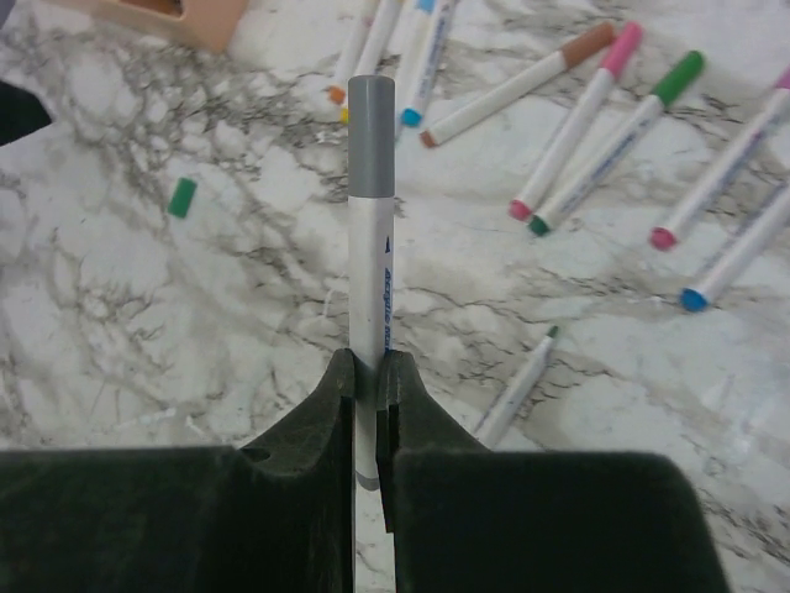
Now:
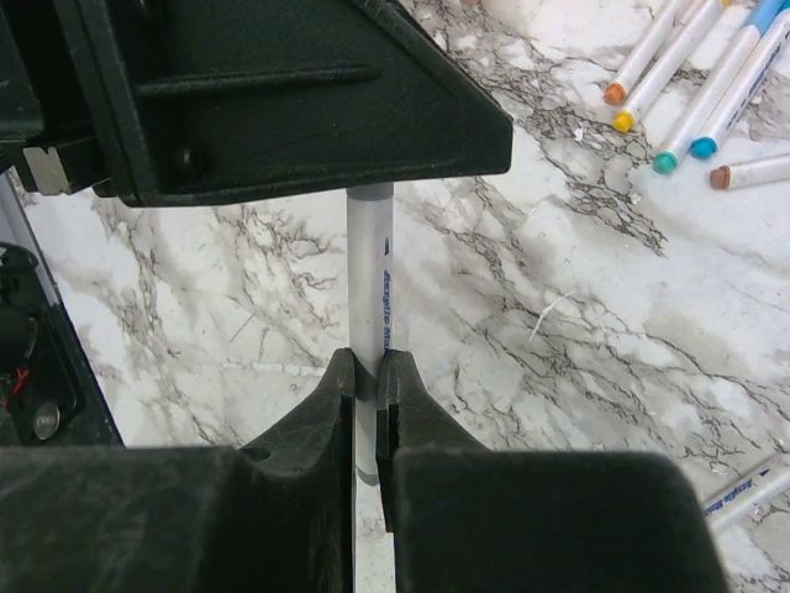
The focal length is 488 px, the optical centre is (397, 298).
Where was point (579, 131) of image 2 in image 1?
[321, 134]
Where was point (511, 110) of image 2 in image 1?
[267, 134]
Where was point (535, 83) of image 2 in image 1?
[279, 105]
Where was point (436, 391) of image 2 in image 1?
[261, 395]
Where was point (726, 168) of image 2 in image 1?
[427, 130]
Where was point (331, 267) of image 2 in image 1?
[158, 317]
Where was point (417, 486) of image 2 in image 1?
on the gripper
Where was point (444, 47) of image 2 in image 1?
[205, 97]
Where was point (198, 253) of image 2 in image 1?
[49, 343]
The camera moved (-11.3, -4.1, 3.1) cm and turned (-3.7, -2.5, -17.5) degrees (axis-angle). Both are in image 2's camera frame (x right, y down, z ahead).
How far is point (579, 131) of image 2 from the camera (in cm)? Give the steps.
Match in image 1: (321, 134)
Lens distortion: small
Corrected for the turn = (321, 134) rotated by (3.7, 2.5, 17.5) degrees = (399, 87)
Parallax in x = 399 − 579 = -180 px
Pixels from centre = 399 − 397 = 2 px
Depth = (focal length × move right − pixels from centre × move ahead) ÷ parallax = (488 × (-11.3) − 2 × 3.1) ÷ (-180) = (-5514.4 − 6.2) ÷ (-180) = -5520.6 ÷ (-180) = 30.7 cm
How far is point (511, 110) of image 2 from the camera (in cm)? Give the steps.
Match in image 1: (267, 134)
Lens distortion: small
Corrected for the turn = (267, 134) rotated by (3.7, 2.5, 17.5) degrees = (347, 71)
Parallax in x = 347 − 511 = -164 px
Pixels from centre = 347 − 397 = -50 px
Depth = (focal length × move right − pixels from centre × move ahead) ÷ parallax = (488 × (-11.3) − (-50) × 3.1) ÷ (-164) = (-5514.4 − (-155)) ÷ (-164) = -5359.4 ÷ (-164) = 32.7 cm
